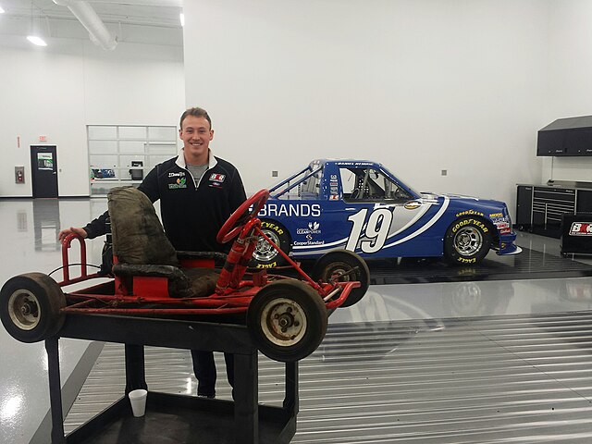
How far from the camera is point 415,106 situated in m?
9.70

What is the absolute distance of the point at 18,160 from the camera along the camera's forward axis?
17109 mm

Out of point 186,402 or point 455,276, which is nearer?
point 186,402

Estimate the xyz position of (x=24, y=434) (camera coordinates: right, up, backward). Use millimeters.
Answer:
(-1350, -1056, -2475)

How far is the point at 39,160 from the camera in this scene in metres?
17.2

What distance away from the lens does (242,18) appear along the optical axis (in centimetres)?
915

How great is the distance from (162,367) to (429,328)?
215 centimetres

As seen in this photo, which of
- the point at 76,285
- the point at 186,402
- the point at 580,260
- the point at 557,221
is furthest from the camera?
the point at 557,221

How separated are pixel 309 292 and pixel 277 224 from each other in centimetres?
416

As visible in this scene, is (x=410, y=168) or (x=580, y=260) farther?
(x=410, y=168)

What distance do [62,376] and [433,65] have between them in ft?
28.5

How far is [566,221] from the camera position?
6957mm

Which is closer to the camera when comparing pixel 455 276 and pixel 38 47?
pixel 455 276

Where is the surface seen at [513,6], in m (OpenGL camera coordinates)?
(4.31, 4.25, -9.84)

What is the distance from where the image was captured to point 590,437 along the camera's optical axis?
2506 millimetres

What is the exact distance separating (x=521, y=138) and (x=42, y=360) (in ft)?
31.3

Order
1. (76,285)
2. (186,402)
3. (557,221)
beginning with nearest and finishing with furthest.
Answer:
1. (186,402)
2. (76,285)
3. (557,221)

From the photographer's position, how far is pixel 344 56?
945 cm

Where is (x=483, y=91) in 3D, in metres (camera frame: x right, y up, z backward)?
(3.72, 2.60, -9.88)

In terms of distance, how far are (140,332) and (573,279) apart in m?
5.49

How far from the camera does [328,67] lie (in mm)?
9438

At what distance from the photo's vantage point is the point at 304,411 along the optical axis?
9.14ft

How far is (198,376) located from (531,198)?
8.61 m
